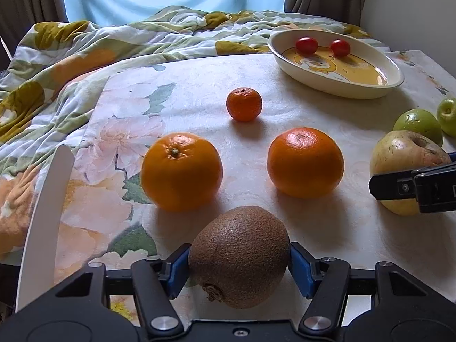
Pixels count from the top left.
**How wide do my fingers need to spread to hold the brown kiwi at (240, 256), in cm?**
5.4

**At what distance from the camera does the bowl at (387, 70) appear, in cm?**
31.7

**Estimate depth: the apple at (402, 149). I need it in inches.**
6.2

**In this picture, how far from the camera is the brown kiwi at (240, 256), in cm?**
11.9

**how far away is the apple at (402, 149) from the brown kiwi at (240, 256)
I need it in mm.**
135

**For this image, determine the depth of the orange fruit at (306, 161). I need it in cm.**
17.1

